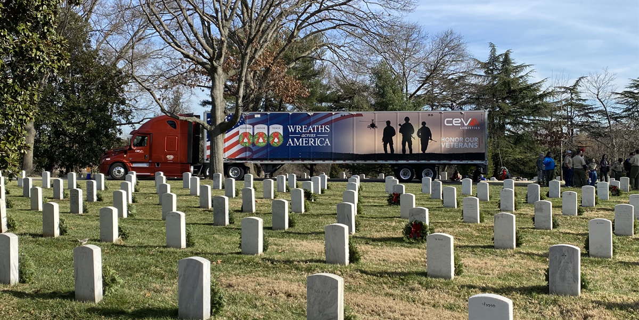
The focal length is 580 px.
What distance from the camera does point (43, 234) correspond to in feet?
34.4

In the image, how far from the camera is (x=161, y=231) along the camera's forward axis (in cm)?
1139

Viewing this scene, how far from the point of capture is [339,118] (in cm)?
2700

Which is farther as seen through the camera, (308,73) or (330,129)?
(308,73)

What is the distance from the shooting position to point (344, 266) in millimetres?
8352

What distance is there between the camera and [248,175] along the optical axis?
19844 millimetres

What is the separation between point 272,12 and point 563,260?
62.5 ft

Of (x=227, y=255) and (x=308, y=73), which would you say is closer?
(x=227, y=255)

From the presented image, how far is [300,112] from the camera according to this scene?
2711cm

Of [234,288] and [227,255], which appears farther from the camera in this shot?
[227,255]

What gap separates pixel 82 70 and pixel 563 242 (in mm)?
26710

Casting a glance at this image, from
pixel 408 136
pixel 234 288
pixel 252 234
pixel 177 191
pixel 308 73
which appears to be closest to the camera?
pixel 234 288

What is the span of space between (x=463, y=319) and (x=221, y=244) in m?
5.10

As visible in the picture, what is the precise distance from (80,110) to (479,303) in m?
28.9

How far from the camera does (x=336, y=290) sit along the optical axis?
5.41m

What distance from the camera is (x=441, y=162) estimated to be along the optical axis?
26.4m

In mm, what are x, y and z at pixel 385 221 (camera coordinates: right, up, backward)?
(1467, -1372, -12836)

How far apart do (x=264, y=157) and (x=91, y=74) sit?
35.5ft

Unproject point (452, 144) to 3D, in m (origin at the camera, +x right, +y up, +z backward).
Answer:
(6.12, 0.70, -26.38)

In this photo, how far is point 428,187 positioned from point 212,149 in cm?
937

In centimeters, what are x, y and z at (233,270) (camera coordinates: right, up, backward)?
(-123, -158, -825)

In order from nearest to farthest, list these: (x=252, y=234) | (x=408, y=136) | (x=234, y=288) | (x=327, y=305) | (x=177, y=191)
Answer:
(x=327, y=305) → (x=234, y=288) → (x=252, y=234) → (x=177, y=191) → (x=408, y=136)

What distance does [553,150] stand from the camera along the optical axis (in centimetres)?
3859
